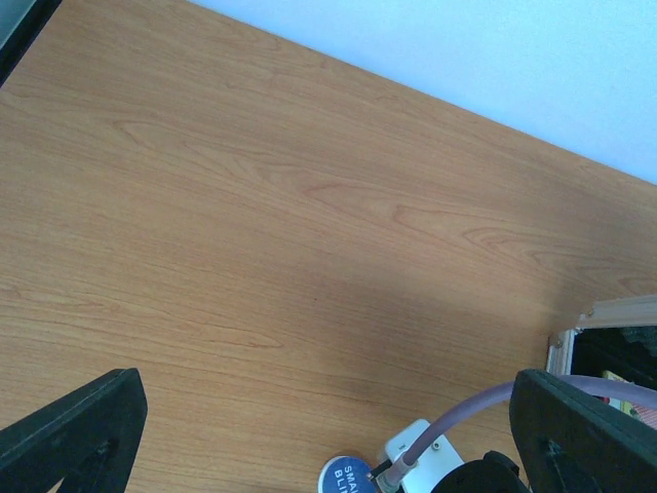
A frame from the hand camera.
camera-to-point column 81, row 453 distance:
7.2 centimeters.
real distance point column 372, row 388 to point column 81, row 453:
33.8 centimeters.
point column 255, row 289 distance to camera:
38.5 centimeters.
shallower of point column 372, row 388 and point column 274, row 137:
Point column 372, row 388.
